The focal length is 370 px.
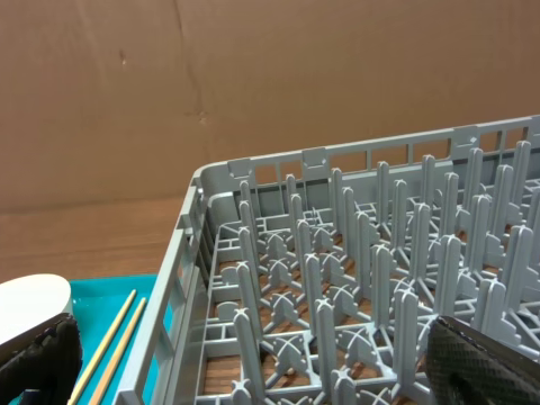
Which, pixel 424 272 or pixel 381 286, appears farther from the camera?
pixel 424 272

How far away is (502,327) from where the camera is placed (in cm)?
28.3

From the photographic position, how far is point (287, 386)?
28.1 centimetres

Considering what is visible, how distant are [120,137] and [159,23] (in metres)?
0.198

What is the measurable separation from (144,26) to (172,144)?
0.187 meters

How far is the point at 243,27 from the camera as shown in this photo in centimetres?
54.0

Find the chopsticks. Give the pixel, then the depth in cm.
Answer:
[106, 343], 33.7 cm

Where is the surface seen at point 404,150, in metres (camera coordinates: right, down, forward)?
(0.182, -0.071, 0.504)

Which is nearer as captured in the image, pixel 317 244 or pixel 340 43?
pixel 317 244

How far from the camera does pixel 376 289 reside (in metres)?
0.294

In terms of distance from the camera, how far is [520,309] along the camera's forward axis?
0.310m

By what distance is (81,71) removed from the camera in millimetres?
570

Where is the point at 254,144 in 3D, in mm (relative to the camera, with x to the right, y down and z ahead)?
(-26, -98, 615)

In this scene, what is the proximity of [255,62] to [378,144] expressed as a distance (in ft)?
0.764

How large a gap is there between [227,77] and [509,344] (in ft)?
1.597

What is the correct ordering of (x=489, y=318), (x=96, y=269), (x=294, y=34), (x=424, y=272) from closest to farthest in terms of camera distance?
(x=489, y=318), (x=424, y=272), (x=96, y=269), (x=294, y=34)

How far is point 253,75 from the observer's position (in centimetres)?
56.9

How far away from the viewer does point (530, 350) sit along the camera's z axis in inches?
10.78
